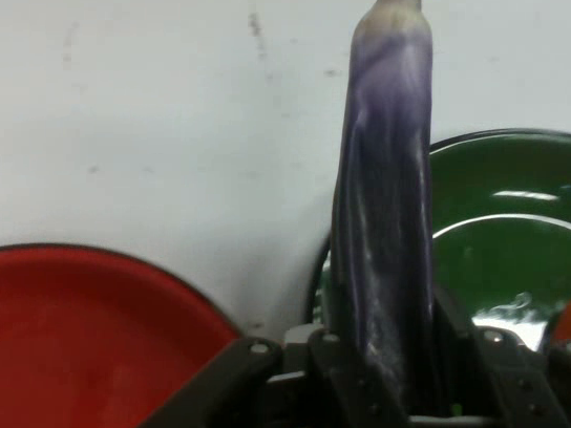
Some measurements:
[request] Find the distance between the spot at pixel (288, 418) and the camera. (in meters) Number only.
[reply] 0.137
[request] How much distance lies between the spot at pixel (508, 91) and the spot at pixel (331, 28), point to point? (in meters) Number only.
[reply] 0.114
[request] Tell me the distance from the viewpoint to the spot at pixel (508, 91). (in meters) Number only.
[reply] 0.376
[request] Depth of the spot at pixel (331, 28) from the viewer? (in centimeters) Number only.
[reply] 39.7
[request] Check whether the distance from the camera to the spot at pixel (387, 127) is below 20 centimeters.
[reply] yes
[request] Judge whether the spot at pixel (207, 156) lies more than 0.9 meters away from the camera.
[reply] no
